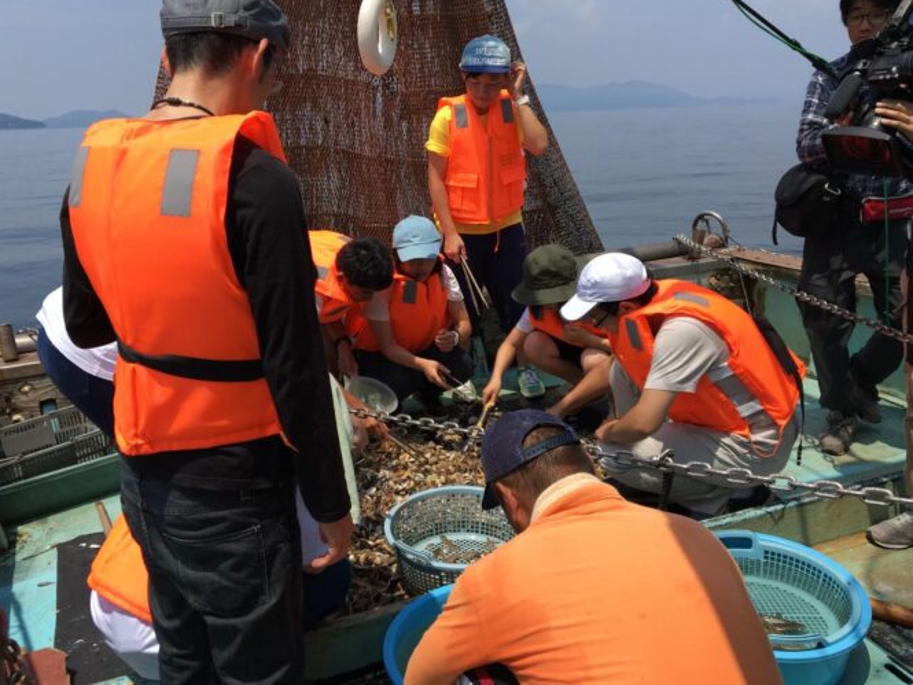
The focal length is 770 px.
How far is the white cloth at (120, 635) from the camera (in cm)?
238.7
